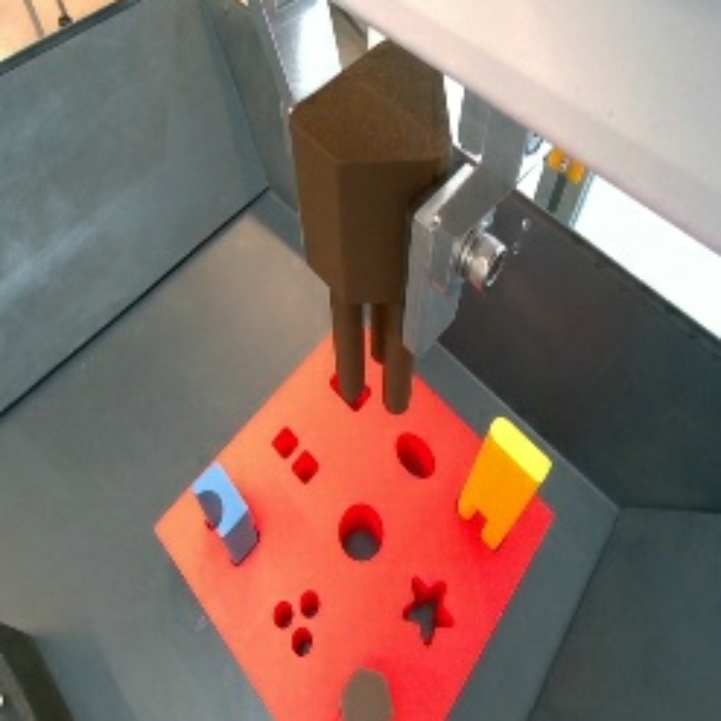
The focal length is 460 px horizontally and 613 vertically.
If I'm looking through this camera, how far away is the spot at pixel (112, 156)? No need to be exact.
493 millimetres
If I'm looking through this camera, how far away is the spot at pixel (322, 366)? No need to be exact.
425 millimetres
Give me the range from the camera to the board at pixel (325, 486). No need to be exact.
378 millimetres
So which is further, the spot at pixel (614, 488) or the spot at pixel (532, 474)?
the spot at pixel (614, 488)
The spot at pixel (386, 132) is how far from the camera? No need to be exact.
123 millimetres
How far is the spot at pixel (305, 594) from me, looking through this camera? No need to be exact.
343 millimetres
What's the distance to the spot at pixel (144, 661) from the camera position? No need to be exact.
361 millimetres
